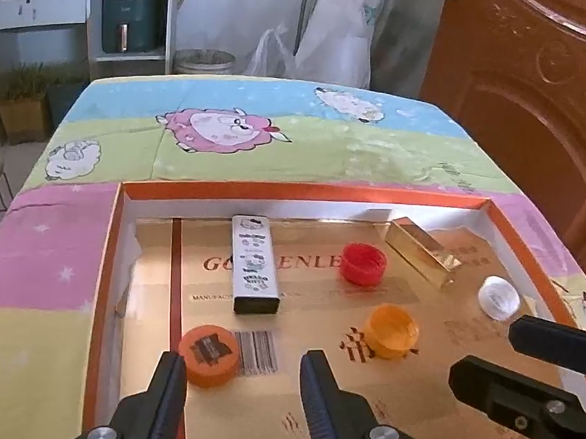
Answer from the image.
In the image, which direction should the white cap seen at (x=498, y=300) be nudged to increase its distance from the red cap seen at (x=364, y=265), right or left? right
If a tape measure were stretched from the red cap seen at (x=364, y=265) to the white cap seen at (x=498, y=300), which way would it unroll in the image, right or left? right
